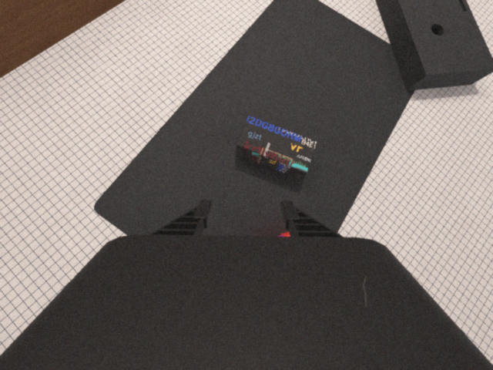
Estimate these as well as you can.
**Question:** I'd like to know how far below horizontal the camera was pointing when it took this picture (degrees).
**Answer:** 78

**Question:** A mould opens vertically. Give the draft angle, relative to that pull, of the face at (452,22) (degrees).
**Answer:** 90

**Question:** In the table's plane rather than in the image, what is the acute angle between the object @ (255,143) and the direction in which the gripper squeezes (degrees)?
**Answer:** 20

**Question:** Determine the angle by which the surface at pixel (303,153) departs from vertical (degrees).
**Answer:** 90

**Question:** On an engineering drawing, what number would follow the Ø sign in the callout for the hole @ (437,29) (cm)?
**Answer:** 2

